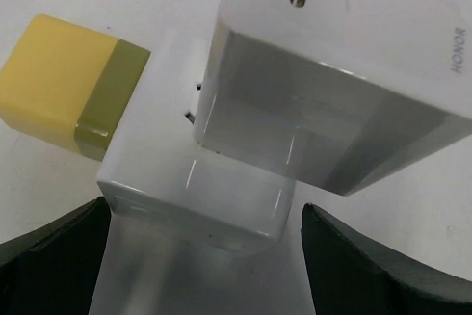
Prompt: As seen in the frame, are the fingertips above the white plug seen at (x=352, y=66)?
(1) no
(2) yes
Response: 1

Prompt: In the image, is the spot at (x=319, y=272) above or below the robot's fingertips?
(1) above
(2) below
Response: 2

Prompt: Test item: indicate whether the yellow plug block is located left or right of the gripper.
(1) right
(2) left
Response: 2

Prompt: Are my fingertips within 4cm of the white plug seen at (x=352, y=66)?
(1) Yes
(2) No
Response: 2

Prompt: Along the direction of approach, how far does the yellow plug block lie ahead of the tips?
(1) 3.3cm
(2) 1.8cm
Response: 2

